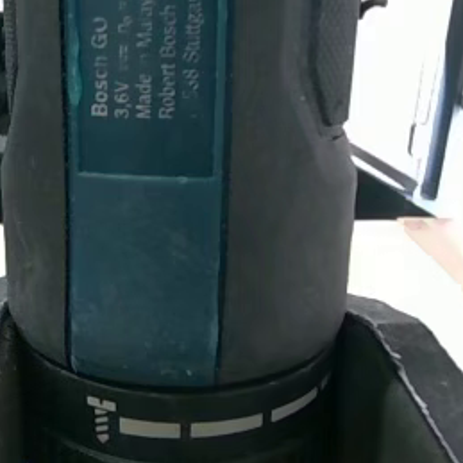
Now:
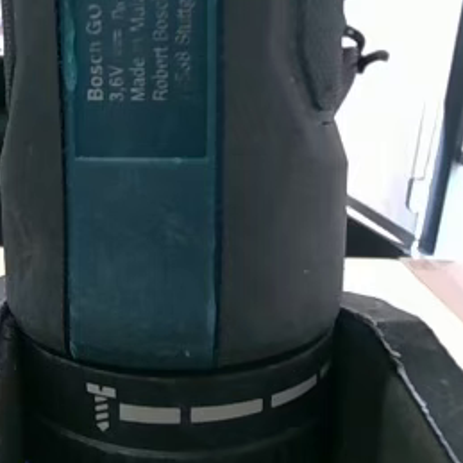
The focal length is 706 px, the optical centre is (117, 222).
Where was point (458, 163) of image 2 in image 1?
[460, 107]
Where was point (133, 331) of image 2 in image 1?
moved
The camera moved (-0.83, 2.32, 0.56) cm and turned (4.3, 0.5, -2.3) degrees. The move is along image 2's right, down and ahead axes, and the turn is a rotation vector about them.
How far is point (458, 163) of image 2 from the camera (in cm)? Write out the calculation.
In image 1: (460, 107)
Lens distortion: small
Corrected for the turn = (460, 107) rotated by (-4.3, -0.5, 2.3) degrees = (453, 175)
Shift in y = 175 - 163 = 12 px
Pixels from centre = 175 - 222 = -47 px
Depth = (focal length * move down - pixels from centre * move ahead) / shift = (706 * 2.32 - (-47) * 0.56) / 12 = (1637.92 - (-26.32)) / 12 = 1664.24 / 12 = 138.7 cm
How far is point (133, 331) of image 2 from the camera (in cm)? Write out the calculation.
In image 1: it moved, so can't triangulate
Depth by eye ≈ 7.0 cm
